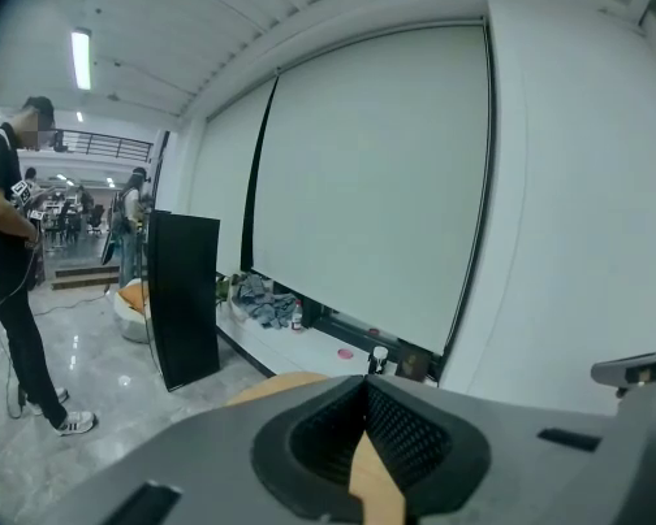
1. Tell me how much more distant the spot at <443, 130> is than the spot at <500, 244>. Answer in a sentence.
The spot at <443, 130> is 23.1 centimetres farther back.
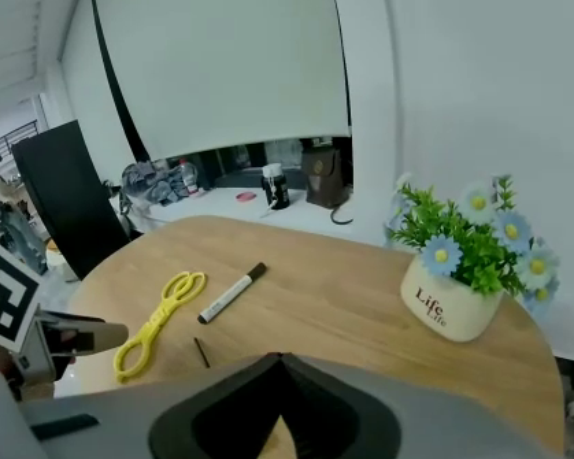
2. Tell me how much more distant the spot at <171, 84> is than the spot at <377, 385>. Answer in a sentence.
The spot at <171, 84> is 81.3 centimetres farther back.
